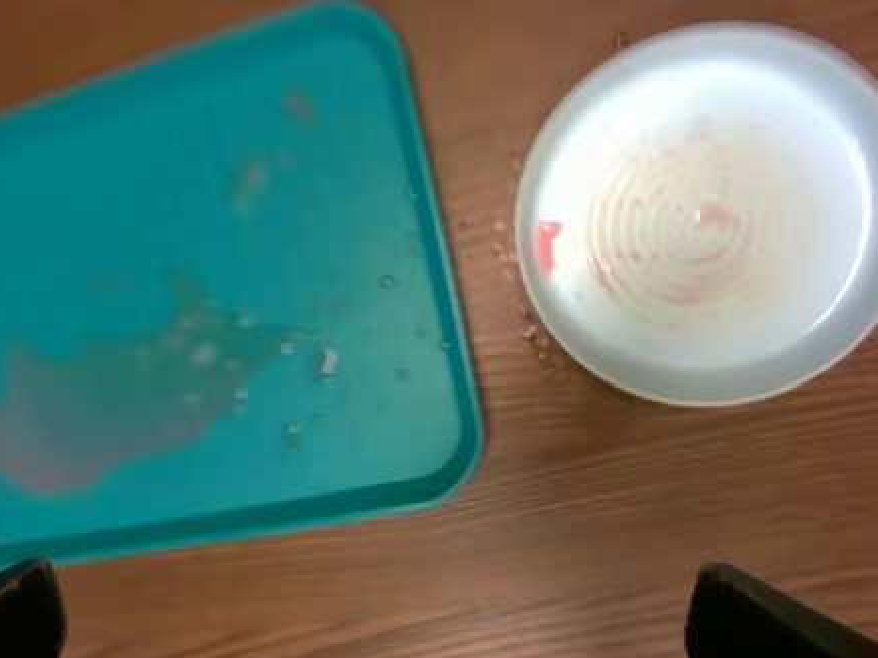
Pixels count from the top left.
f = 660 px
Measured from the fingertips, the plate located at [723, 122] is 34.9 centimeters away.
